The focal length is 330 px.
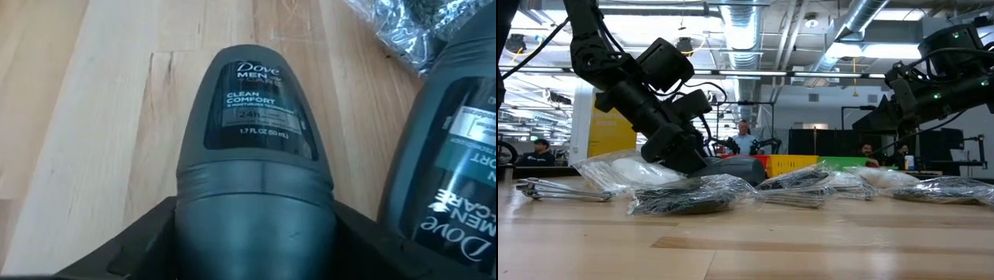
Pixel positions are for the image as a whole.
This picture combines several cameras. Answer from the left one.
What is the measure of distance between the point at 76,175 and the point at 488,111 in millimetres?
143

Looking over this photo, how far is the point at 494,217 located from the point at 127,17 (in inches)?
7.19

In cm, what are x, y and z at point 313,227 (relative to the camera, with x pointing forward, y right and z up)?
(8.0, 1.6, -2.2)

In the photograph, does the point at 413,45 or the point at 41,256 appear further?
the point at 413,45

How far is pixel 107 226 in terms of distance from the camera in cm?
11.9

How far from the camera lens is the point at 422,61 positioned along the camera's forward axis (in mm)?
143

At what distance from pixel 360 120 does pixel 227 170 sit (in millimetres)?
78

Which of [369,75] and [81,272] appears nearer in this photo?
[81,272]

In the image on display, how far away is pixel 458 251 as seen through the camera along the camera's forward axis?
8.3 centimetres

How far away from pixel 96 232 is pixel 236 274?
7.1 centimetres

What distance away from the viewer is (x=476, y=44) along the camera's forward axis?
4.11 inches

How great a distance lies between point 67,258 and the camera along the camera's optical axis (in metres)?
0.113

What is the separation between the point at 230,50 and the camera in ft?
0.406

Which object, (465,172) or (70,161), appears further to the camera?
(70,161)

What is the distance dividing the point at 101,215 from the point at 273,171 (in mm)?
77

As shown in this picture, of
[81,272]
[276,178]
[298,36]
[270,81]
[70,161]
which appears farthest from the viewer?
[298,36]

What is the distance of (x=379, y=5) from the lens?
14.9 centimetres

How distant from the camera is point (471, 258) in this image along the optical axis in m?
0.082

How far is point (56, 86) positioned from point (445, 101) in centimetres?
16.4

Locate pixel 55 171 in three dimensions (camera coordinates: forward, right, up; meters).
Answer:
(0.131, -0.082, -0.013)

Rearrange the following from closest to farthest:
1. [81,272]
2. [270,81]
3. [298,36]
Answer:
1. [81,272]
2. [270,81]
3. [298,36]

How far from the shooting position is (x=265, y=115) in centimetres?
9.6

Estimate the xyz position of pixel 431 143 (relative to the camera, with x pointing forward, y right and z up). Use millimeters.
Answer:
(96, 52, -1)
